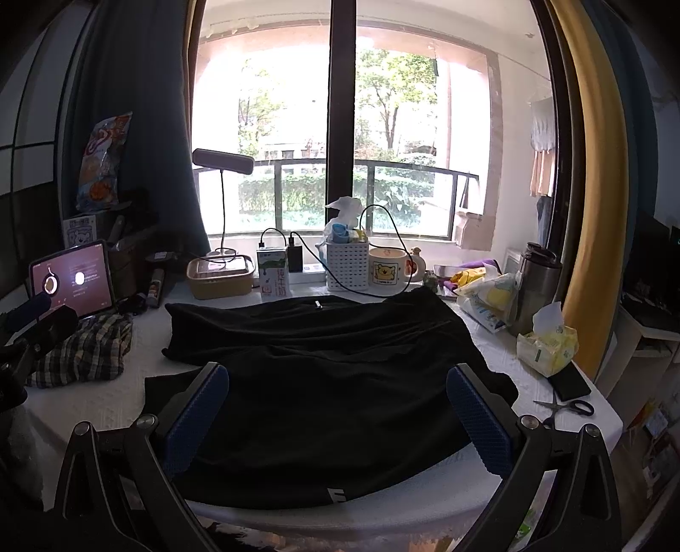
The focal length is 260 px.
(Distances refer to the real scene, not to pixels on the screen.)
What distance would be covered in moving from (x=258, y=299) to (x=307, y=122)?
1739mm

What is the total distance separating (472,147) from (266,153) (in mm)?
1765

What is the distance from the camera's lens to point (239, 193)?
1.977m

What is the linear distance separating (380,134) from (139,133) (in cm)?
187.3

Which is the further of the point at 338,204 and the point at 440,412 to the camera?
the point at 338,204

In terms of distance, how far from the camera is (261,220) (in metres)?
2.085

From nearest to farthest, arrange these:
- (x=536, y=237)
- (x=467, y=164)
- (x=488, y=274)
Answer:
(x=488, y=274), (x=536, y=237), (x=467, y=164)

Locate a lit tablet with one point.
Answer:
[72,280]

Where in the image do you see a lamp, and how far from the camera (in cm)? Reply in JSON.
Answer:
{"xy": [223, 161], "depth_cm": 49.2}

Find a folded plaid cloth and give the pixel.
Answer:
(85, 348)

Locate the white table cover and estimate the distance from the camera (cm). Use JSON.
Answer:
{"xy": [128, 399], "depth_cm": 25.6}

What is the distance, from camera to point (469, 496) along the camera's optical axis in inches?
6.73

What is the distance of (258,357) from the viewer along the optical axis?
1.055 feet

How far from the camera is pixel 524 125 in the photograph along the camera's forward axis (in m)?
1.370

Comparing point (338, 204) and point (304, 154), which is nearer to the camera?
point (338, 204)

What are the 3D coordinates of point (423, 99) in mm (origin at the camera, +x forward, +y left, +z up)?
(1723, -731, 1646)

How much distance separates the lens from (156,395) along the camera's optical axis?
0.869 feet

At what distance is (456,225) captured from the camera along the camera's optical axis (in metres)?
2.125

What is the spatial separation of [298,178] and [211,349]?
187.6 centimetres

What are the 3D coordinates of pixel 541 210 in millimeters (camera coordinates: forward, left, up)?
(1444, -1513, 591)

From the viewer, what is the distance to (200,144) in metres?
1.680
